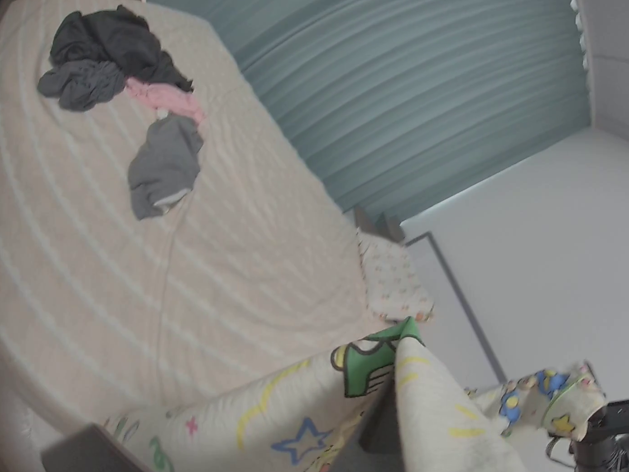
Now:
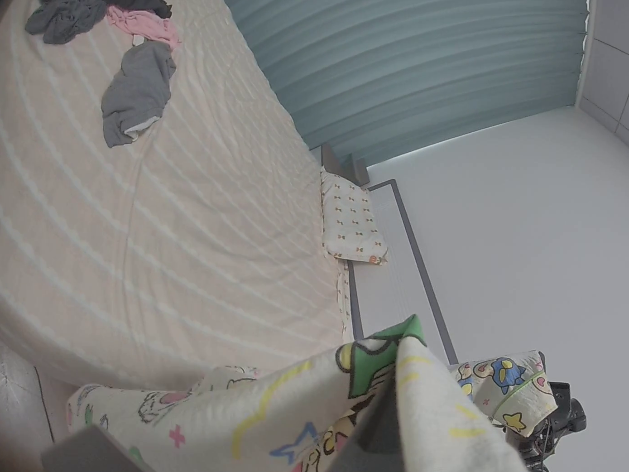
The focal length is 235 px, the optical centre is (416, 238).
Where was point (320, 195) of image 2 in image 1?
[359, 256]
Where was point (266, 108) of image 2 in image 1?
[297, 176]
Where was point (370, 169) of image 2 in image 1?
[404, 224]
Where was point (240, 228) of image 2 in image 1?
[282, 298]
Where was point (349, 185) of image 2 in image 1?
[386, 242]
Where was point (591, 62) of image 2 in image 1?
[597, 78]
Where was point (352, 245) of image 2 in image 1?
[397, 304]
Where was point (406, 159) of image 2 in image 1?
[438, 210]
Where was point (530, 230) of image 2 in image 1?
[579, 261]
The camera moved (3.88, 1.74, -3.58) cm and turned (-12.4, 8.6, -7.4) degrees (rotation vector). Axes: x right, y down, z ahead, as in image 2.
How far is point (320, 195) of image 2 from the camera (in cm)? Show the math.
In image 1: (359, 256)
Lens distortion: small
With the camera's turn undone = (359, 256) rotated by (12.4, -8.6, 7.4) degrees = (320, 194)
Disparity in y = 194 - 195 = -1 px, too small to triangulate
Depth ≈ 137.9 cm
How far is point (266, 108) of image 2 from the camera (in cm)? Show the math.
In image 1: (297, 176)
Lens distortion: too large to triangulate
Depth ≈ 94.5 cm
